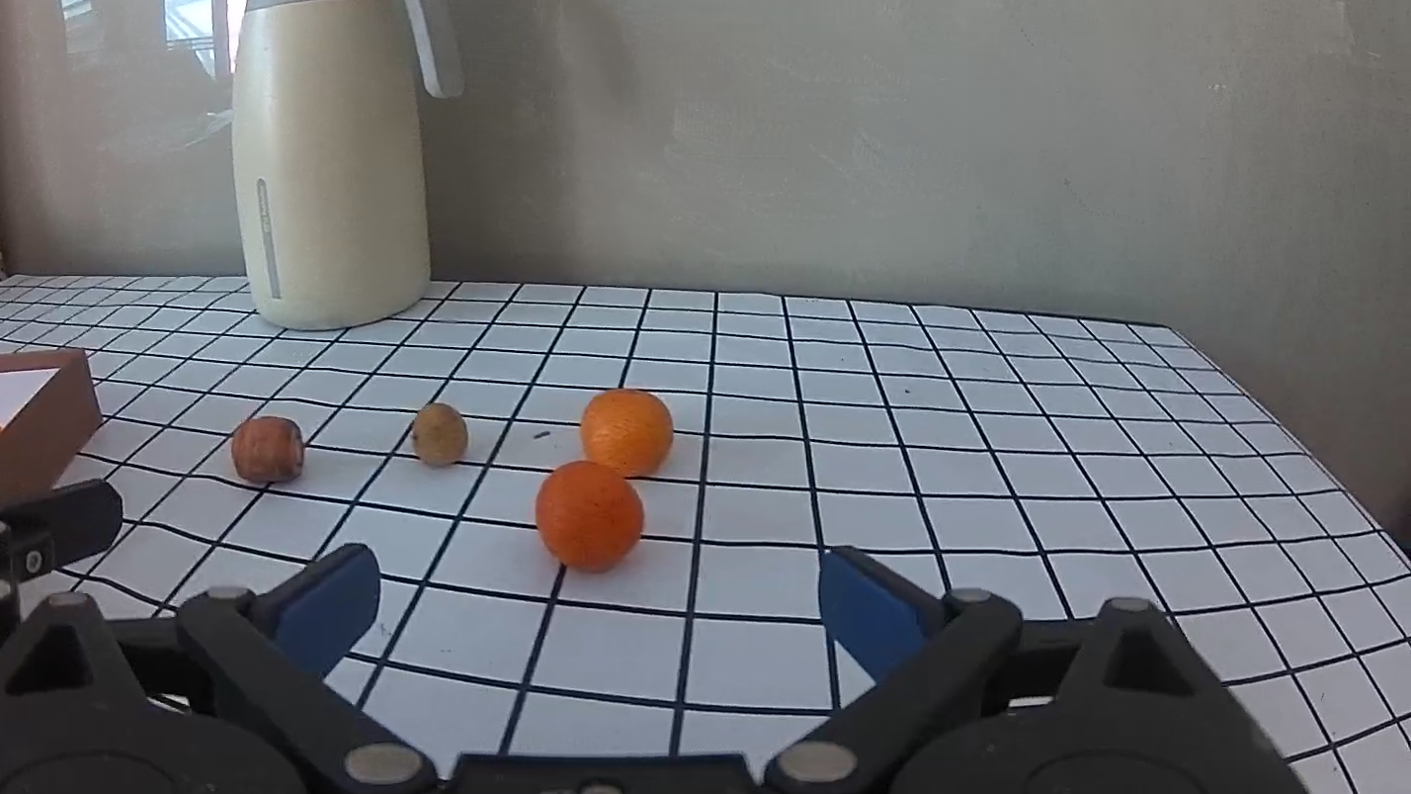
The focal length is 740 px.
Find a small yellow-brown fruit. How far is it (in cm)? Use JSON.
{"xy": [438, 435], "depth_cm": 30.9}
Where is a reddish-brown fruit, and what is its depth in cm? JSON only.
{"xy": [268, 448], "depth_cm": 29.3}
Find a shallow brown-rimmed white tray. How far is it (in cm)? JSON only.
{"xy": [18, 439], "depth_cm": 26.2}
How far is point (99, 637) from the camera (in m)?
0.068
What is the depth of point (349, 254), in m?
0.445
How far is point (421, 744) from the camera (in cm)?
18.8
